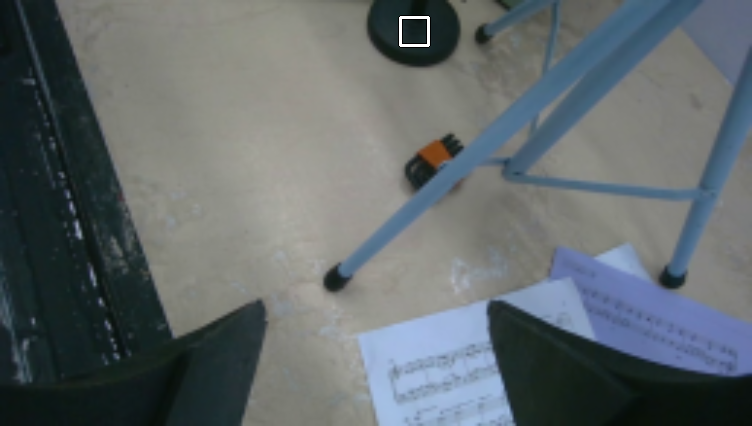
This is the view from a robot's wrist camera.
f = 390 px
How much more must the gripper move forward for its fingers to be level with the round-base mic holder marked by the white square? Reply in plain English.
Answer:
About 0.376 metres.
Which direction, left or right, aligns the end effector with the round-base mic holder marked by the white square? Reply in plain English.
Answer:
For the round-base mic holder marked by the white square, it's right.
